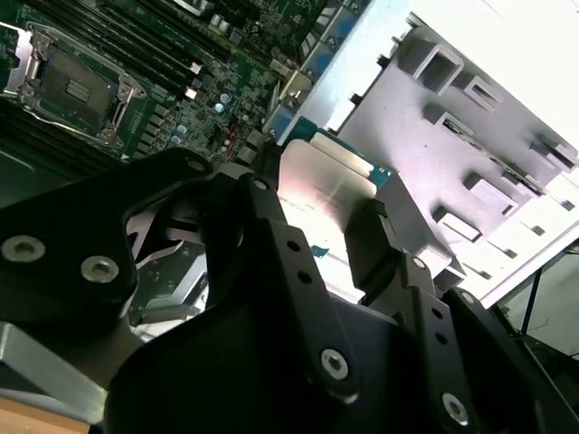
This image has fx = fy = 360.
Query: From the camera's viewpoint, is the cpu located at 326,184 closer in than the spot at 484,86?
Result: yes
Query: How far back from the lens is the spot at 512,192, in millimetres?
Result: 375 millimetres
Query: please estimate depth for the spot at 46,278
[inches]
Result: 2.4 inches
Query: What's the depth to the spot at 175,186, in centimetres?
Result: 9.7 centimetres
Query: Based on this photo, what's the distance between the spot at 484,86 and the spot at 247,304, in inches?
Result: 12.2 inches
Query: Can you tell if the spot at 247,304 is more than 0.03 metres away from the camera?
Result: yes
